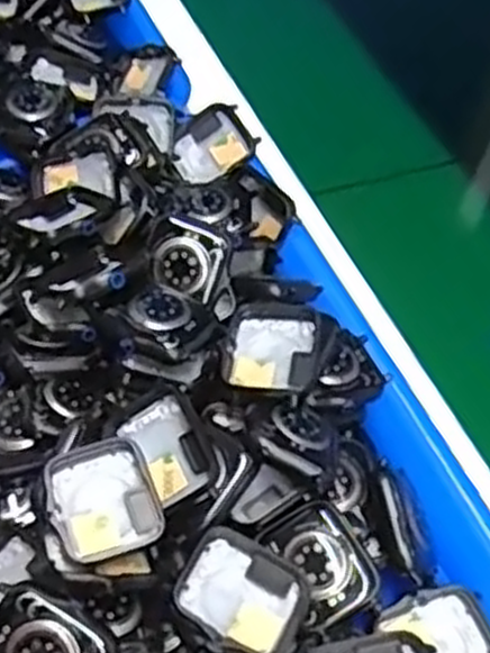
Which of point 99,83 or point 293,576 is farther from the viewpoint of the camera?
point 99,83

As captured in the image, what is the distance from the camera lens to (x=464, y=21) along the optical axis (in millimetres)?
821

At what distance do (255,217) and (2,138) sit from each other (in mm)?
130

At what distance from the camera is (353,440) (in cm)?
37.1

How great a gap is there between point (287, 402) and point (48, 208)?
5.83 inches

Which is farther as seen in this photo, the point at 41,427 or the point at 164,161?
the point at 164,161

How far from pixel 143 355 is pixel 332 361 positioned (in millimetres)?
79

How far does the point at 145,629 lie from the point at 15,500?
0.078 meters

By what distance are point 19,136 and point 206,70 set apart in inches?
8.54

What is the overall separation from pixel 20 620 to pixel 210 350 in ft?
0.422

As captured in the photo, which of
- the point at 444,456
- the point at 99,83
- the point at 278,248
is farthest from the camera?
the point at 99,83

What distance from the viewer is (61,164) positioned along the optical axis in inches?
16.50

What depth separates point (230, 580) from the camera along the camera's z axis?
0.316 meters

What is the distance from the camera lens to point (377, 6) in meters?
0.778

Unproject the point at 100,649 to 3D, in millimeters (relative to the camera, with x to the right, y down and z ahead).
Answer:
(-48, 107, 291)

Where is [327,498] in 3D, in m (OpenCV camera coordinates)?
(0.032, 0.067, 0.351)

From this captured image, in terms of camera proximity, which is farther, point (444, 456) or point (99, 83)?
point (99, 83)

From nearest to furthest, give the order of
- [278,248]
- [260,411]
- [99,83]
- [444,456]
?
1. [260,411]
2. [444,456]
3. [278,248]
4. [99,83]

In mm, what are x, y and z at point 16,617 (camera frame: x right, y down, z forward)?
(-76, 97, 290)

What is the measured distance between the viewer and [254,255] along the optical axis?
1.395ft

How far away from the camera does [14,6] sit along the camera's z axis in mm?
516

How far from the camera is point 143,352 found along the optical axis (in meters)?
0.350

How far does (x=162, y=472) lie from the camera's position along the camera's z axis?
0.332 metres
